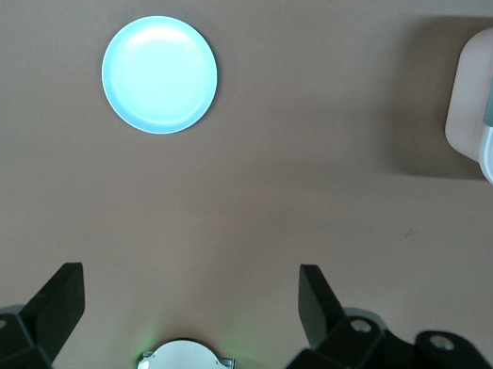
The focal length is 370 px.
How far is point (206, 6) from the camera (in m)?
0.566
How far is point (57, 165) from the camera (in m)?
0.646
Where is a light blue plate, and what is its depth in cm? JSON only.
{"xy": [159, 70], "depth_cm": 58.8}
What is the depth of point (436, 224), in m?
0.634
